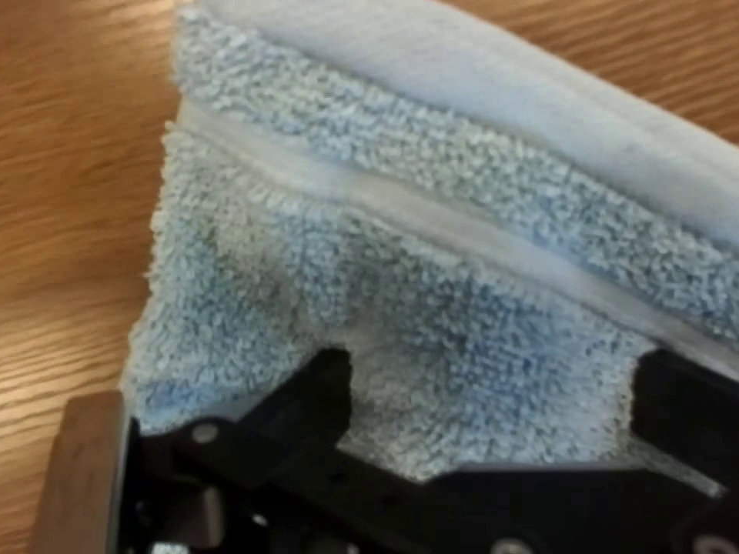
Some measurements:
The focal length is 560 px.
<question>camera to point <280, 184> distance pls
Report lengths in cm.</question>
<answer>13.6 cm</answer>
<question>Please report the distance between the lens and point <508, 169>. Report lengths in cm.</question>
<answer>13.1 cm</answer>
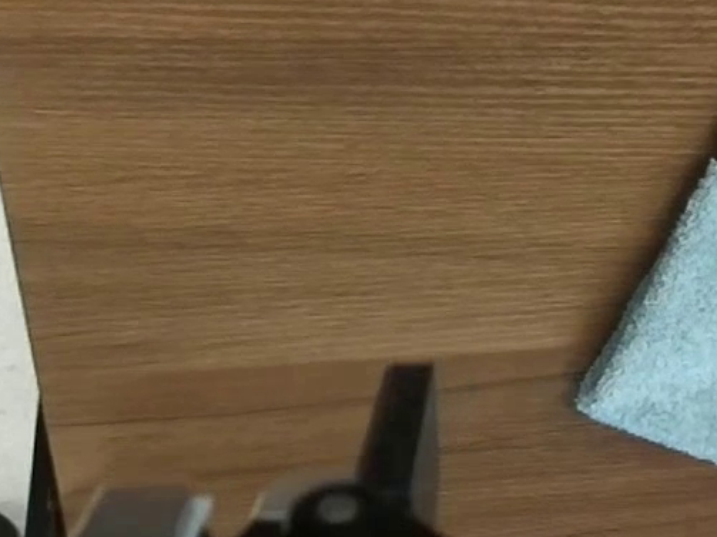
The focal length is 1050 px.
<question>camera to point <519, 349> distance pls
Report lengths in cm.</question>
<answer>49.2 cm</answer>
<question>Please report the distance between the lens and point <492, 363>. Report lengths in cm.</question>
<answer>49.5 cm</answer>
